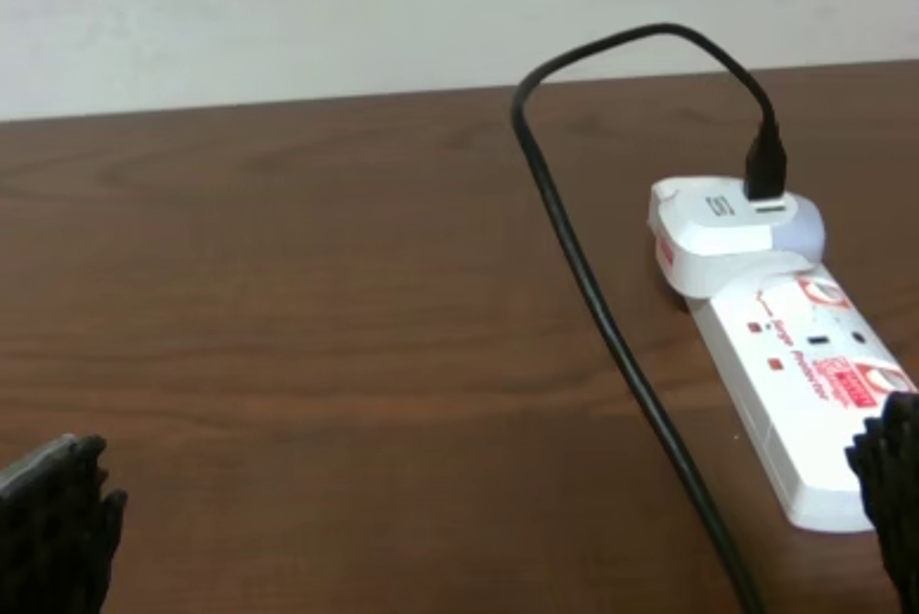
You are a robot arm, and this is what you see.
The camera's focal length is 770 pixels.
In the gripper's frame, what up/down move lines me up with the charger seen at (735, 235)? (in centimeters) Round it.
Down: 8cm
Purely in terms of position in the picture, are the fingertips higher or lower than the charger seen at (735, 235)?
Lower
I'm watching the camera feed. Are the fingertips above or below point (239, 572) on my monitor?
Above
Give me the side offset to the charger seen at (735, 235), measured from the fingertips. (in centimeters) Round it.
Right: 12cm
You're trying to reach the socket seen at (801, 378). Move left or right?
Right
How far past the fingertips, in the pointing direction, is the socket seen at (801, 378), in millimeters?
Roughly 171mm
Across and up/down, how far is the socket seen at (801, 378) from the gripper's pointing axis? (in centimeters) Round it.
Right: 13cm and down: 11cm
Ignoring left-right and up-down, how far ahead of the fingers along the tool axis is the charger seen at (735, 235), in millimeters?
Roughly 226mm
